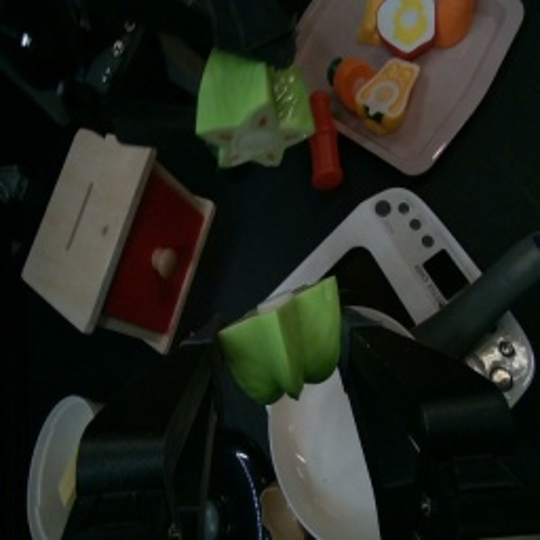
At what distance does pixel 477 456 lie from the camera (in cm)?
7.2

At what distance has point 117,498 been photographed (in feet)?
0.228
